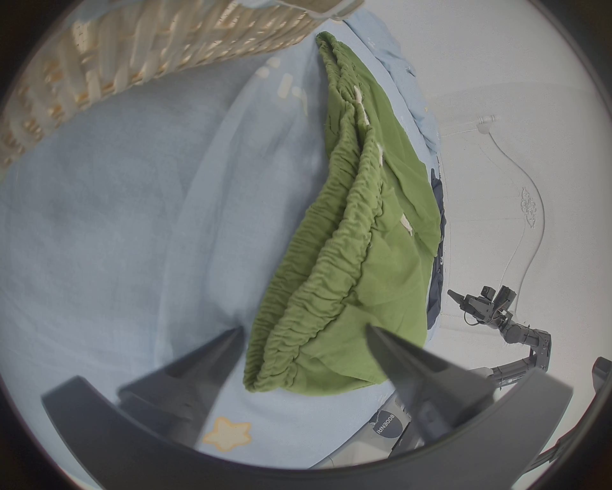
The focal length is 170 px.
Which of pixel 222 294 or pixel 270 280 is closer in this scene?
pixel 222 294

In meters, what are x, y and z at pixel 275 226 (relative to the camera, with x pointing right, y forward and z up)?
(-0.017, 0.092, 0.010)

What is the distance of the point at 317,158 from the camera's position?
0.376ft

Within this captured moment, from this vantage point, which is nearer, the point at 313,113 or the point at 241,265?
the point at 241,265

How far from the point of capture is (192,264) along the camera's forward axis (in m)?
0.062

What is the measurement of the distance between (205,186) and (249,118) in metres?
0.048

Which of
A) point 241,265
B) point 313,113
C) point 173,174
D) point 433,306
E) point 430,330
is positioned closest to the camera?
point 173,174

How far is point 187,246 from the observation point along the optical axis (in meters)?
0.061

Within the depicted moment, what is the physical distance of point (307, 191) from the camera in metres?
0.108

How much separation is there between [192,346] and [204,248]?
0.047 meters

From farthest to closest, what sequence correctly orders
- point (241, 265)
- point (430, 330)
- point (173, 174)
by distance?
point (430, 330), point (241, 265), point (173, 174)

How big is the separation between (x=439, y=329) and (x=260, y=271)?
109.2 cm

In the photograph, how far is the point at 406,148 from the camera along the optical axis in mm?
204

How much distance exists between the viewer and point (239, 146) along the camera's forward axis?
0.075 m

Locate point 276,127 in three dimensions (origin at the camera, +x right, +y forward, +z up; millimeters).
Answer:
(-18, 89, 73)

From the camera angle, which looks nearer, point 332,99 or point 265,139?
point 265,139

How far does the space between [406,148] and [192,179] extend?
27.5cm

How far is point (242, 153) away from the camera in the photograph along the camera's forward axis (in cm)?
7.6

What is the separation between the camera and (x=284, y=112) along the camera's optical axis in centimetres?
9.2

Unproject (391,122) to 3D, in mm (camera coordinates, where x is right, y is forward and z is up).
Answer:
(114, 173, 162)

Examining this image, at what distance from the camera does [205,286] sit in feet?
0.217

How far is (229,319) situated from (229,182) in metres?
0.066

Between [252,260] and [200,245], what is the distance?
0.027m
